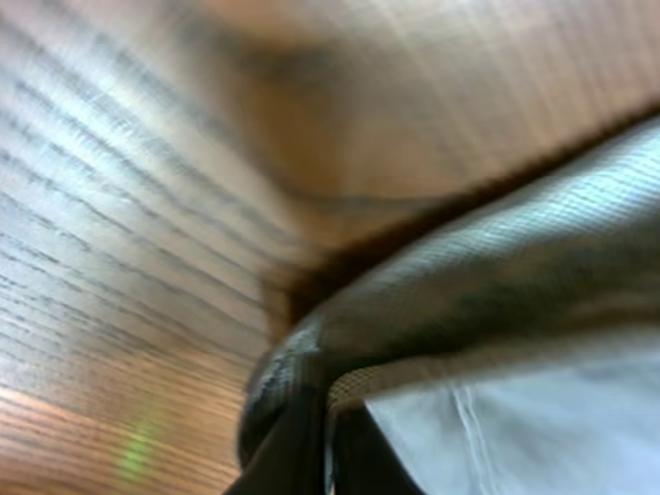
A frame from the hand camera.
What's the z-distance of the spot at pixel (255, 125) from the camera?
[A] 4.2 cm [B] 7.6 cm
B
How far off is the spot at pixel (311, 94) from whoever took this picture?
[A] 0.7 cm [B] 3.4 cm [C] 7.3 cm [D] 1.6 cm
C
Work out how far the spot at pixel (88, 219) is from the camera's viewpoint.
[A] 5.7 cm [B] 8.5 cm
B
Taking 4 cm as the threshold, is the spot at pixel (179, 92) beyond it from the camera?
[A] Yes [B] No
A
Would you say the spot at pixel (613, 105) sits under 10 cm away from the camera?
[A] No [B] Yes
B
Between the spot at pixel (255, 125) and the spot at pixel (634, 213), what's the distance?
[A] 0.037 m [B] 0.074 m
B
